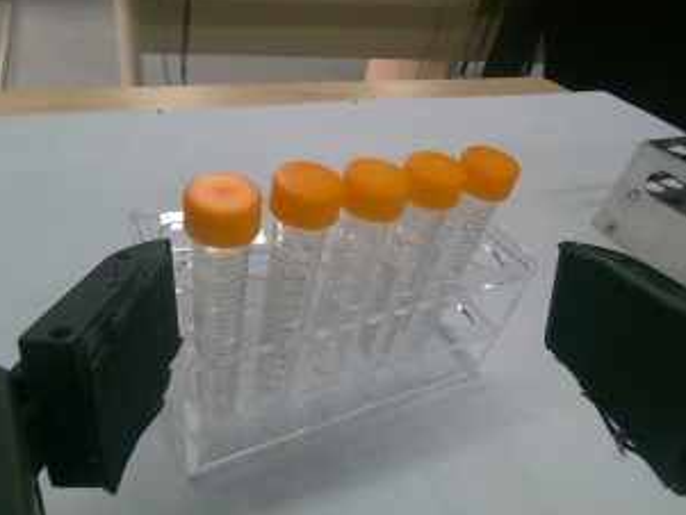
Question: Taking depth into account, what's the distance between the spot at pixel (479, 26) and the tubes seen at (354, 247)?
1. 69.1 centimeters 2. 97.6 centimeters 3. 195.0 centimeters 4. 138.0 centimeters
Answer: 3.

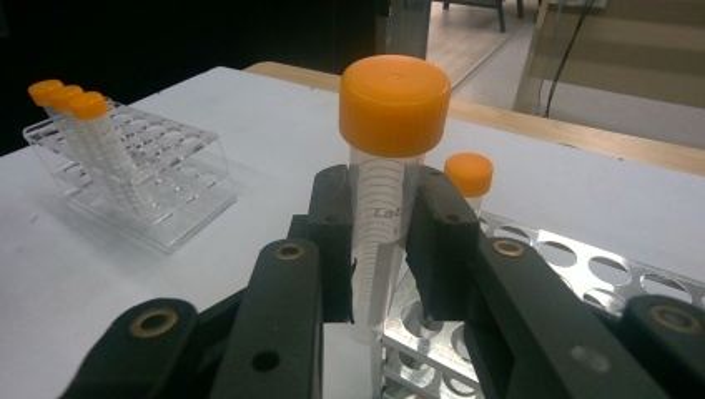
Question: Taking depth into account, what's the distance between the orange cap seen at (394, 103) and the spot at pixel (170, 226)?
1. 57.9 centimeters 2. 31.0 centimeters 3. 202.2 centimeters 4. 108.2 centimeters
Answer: 2.

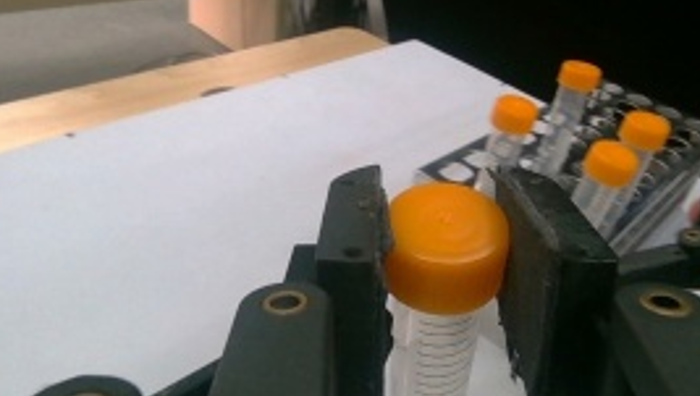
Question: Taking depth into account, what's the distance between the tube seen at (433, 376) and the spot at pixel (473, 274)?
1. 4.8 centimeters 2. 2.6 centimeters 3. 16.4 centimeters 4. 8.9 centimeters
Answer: 2.

